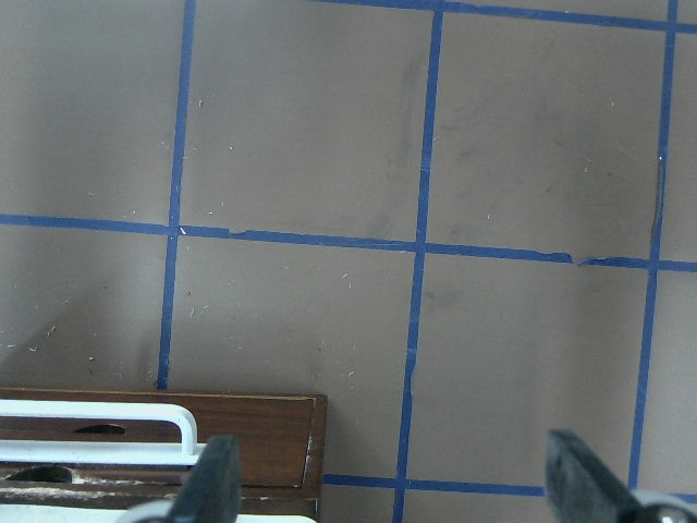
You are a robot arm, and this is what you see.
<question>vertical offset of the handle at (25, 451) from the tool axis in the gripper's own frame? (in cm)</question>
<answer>down by 10.2 centimeters</answer>
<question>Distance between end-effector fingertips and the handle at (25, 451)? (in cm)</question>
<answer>about 33.5 centimeters</answer>
